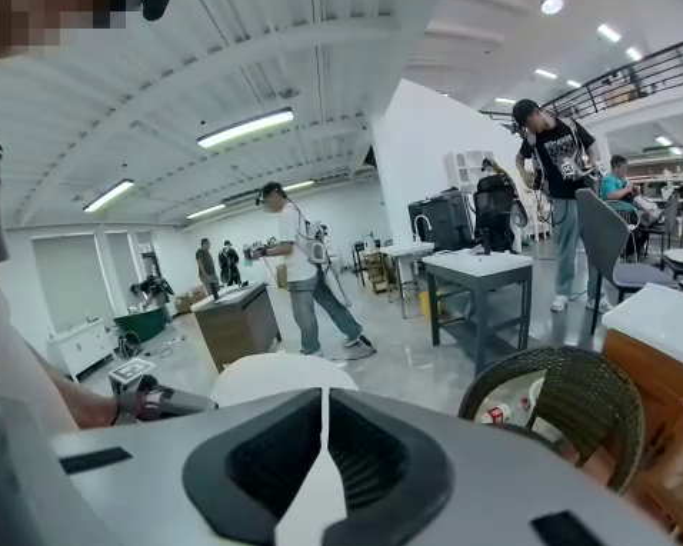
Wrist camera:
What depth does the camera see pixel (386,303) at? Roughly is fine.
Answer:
~3.0 m
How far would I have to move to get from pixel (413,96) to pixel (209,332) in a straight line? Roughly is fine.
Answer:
~4.7 m
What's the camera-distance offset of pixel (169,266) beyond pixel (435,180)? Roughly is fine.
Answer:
~1.3 m
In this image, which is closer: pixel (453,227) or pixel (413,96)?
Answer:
Pixel (453,227)
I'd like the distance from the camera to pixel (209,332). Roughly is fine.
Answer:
~1.7 m
